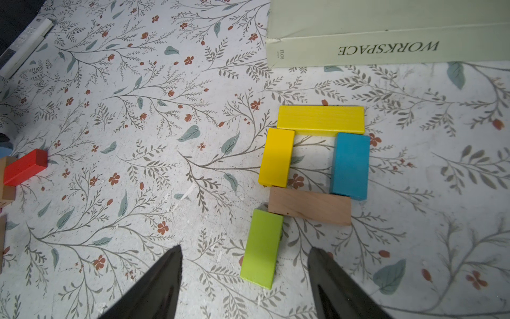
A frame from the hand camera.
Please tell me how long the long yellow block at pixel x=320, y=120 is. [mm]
90 mm.
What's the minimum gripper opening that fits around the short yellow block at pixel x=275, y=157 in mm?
30 mm.
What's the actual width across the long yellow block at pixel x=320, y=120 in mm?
32 mm.
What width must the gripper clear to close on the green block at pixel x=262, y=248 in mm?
30 mm.
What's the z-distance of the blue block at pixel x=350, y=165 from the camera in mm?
176 mm.
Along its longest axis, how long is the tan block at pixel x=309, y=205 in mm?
76 mm.
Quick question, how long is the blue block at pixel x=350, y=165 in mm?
60 mm.
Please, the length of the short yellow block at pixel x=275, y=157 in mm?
61 mm.
